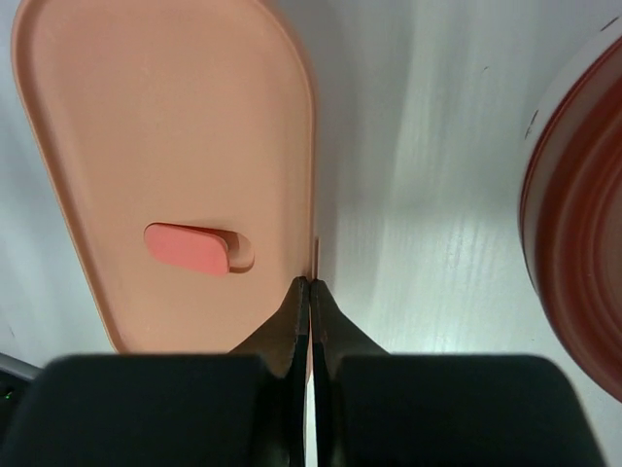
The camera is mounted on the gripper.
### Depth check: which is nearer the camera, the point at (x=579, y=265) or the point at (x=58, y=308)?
point at (x=579, y=265)

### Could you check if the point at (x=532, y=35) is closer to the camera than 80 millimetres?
no

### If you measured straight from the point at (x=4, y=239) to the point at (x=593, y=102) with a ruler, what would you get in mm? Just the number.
380

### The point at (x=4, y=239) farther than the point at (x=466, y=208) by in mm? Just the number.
144

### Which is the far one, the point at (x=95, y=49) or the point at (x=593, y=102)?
point at (x=95, y=49)

